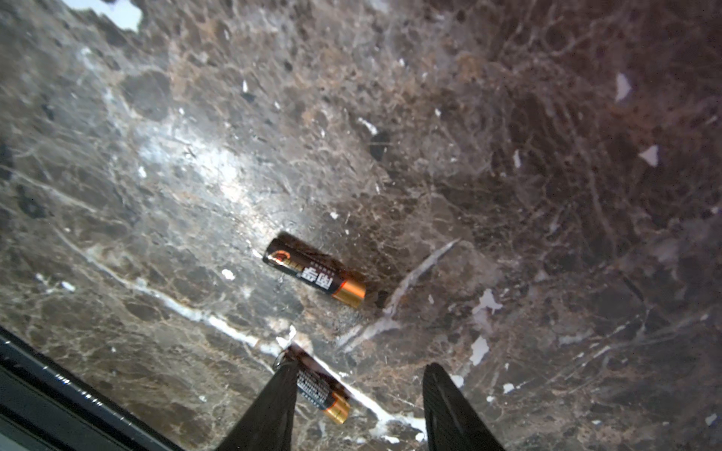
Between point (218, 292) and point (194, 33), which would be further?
point (218, 292)

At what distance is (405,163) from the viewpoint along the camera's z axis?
0.318ft

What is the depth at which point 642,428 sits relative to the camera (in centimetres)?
13.7

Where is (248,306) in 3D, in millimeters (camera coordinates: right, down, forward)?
(-50, 31, 115)

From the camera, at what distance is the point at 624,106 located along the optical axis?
91mm

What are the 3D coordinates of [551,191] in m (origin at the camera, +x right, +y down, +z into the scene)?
(0.077, -0.016, 0.100)

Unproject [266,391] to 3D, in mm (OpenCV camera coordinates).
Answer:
(-28, 44, 76)

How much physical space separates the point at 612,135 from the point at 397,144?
0.080 meters

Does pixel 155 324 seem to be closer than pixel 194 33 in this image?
No

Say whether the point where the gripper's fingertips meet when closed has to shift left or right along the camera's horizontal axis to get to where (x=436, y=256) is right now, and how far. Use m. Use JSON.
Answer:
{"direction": "right", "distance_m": 0.034}

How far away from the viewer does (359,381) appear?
128 millimetres

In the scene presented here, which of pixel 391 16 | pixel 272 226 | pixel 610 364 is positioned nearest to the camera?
pixel 391 16

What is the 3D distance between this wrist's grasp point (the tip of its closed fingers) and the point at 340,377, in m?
0.037

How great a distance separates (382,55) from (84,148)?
114 millimetres

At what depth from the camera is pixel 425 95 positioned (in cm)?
9.0

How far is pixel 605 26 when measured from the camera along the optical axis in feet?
0.276

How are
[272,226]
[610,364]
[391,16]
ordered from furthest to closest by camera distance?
[610,364] → [272,226] → [391,16]

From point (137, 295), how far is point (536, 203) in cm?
17.5

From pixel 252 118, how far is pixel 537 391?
178mm

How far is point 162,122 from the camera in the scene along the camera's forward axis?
0.092 metres

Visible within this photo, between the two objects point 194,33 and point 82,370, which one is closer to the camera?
point 194,33

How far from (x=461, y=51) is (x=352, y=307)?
9.6 cm

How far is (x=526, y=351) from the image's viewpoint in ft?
0.401

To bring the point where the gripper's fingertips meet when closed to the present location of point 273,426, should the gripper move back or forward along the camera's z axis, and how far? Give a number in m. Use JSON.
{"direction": "back", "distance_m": 0.026}

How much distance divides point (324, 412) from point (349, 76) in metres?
0.136

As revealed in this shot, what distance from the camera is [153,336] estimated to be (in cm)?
12.0

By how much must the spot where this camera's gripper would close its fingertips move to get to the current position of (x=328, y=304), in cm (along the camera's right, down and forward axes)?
(-1.3, -2.0, 2.0)
